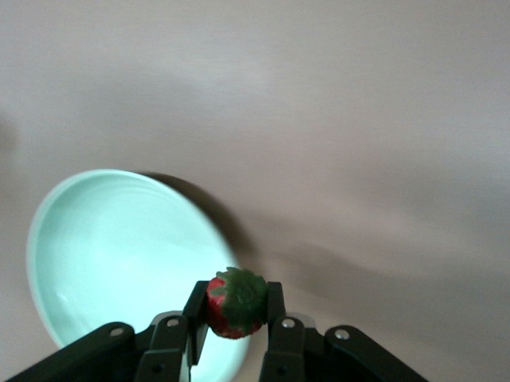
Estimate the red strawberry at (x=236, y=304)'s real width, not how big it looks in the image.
Looks like 2.7 centimetres.

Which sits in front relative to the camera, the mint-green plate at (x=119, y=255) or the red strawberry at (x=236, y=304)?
The red strawberry is closer to the camera.

